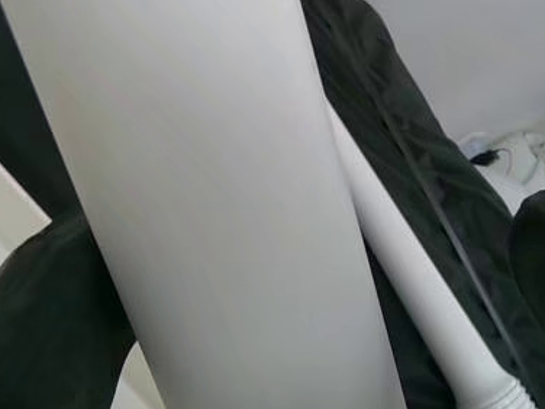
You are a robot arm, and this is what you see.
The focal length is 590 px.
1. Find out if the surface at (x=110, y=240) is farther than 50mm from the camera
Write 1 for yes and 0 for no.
1
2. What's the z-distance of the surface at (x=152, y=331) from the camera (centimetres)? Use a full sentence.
From the viewpoint of this photo, the surface at (x=152, y=331) is 7.8cm away.
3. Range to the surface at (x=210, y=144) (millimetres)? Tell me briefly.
The surface at (x=210, y=144) sits 66mm from the camera.
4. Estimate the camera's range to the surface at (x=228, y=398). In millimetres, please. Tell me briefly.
The camera is separated from the surface at (x=228, y=398) by 79mm.
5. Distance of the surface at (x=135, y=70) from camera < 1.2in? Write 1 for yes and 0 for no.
0
